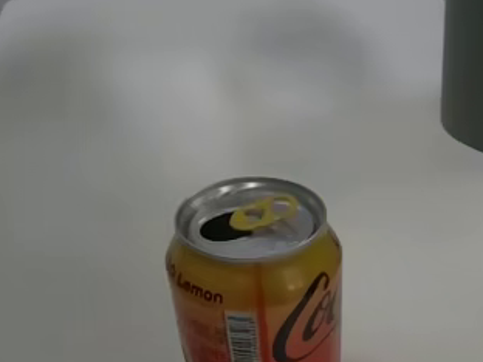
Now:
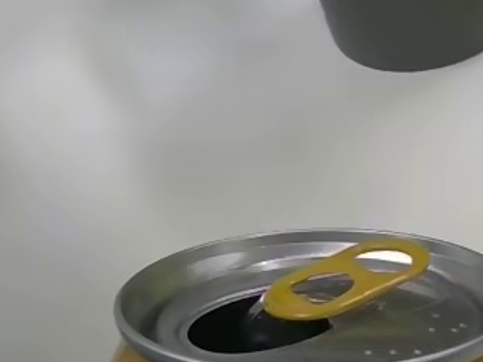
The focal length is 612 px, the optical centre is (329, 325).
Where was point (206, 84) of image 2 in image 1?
[320, 120]
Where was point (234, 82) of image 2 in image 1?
[345, 126]
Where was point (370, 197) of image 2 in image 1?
[445, 231]
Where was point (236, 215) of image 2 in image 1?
hidden
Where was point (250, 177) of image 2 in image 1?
[340, 188]
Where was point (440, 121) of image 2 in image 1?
out of view
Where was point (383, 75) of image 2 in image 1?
[478, 156]
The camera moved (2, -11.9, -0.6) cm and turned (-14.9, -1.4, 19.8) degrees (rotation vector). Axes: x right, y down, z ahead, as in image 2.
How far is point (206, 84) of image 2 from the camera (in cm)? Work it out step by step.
Match in image 1: (320, 120)
Lens distortion: small
Corrected for the turn = (320, 120) rotated by (14.9, 1.4, -19.8) degrees = (227, -59)
Disparity in y = -59 − 84 = -143 px
Pixels from centre = -59 − 325 = -384 px
Depth = (focal length × move down − pixels from centre × move ahead) / disparity = (612 × (-11.9) − (-384) × (-0.6)) / (-143) = (-7282.8 − 230.4) / (-143) = -7513.2 / (-143) = 52.5 cm
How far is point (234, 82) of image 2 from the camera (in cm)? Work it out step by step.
Match in image 1: (345, 126)
Lens distortion: small
Corrected for the turn = (345, 126) rotated by (14.9, 1.4, -19.8) degrees = (256, -63)
Disparity in y = -63 − 82 = -145 px
Pixels from centre = -63 − 325 = -388 px
Depth = (focal length × move down − pixels from centre × move ahead) / disparity = (612 × (-11.9) − (-388) × (-0.6)) / (-145) = (-7282.8 − 232.8) / (-145) = -7515.6 / (-145) = 51.8 cm
